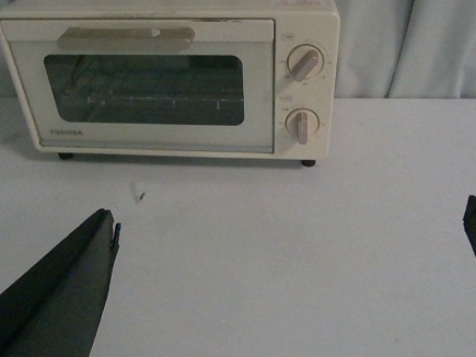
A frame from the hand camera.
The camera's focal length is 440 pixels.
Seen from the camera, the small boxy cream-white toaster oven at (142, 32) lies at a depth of 393 millimetres.
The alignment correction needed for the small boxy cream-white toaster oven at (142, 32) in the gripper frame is 94 millimetres to the left and 63 millimetres down.
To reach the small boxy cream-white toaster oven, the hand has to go left.
